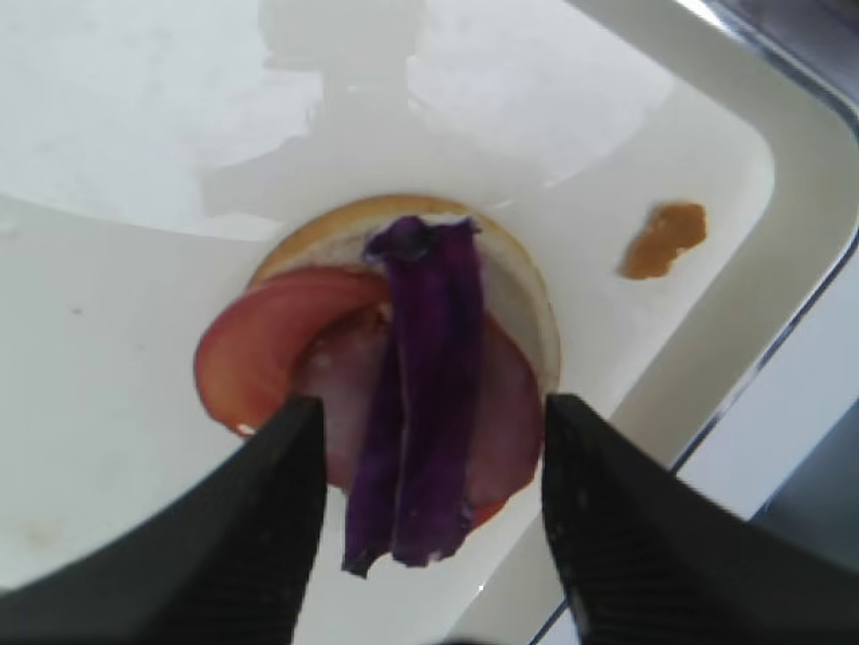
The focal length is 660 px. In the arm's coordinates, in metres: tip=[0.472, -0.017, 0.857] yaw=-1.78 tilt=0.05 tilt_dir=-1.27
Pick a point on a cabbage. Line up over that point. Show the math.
Cabbage: at (423, 402)
Spot straight below the gripper: (430, 388)
Gap right in the image ~ -0.001 m
Gap up in the image ~ -0.003 m
Image right, in the arm's axes = (cos(yaw), sin(yaw)) = (cos(-1.78), sin(-1.78)) = (-0.208, -0.978)
Image up, in the arm's axes = (-sin(yaw), cos(yaw)) = (0.978, -0.208)
Move = gap right * image right + gap up * image up = -0.001 * (-0.208, -0.978) + (-0.003) * (0.978, -0.208) = (-0.003, 0.002) m
Target = tip + move = (0.472, -0.017) + (-0.003, 0.002) = (0.469, -0.015) m
Length of the move = sqrt((-0.003)**2 + 0.002**2) = 0.004 m
Lined up before the move (within 0.02 m)? 0.004 < 0.02, so yes
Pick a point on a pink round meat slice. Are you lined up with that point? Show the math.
Pink round meat slice: at (505, 418)
Spot straight below the gripper: (430, 388)
Gap right in the image ~ 0.019 m
Gap up in the image ~ -0.015 m
Image right, in the arm's axes = (cos(yaw), sin(yaw)) = (cos(-1.78), sin(-1.78)) = (-0.208, -0.978)
Image up, in the arm's axes = (-sin(yaw), cos(yaw)) = (0.978, -0.208)
Move = gap right * image right + gap up * image up = 0.019 * (-0.208, -0.978) + (-0.015) * (0.978, -0.208) = (-0.019, -0.015) m
Target = tip + move = (0.472, -0.017) + (-0.019, -0.015) = (0.453, -0.032) m
Length of the move = sqrt((-0.019)**2 + (-0.015)**2) = 0.024 m
Lined up (within 0.02 m)? 0.024 >= 0.02, so no
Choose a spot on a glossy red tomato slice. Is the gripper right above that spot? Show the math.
Glossy red tomato slice: at (262, 356)
Spot straight below the gripper: (430, 388)
Gap right in the image ~ -0.040 m
Gap up in the image ~ -0.002 m
Image right, in the arm's axes = (cos(yaw), sin(yaw)) = (cos(-1.78), sin(-1.78)) = (-0.208, -0.978)
Image up, in the arm's axes = (-sin(yaw), cos(yaw)) = (0.978, -0.208)
Move = gap right * image right + gap up * image up = -0.040 * (-0.208, -0.978) + (-0.002) * (0.978, -0.208) = (0.006, 0.040) m
Target = tip + move = (0.472, -0.017) + (0.006, 0.040) = (0.478, 0.023) m
Length of the move = sqrt(0.006**2 + 0.040**2) = 0.040 m
Lined up (within 0.02 m)? 0.040 >= 0.02, so no
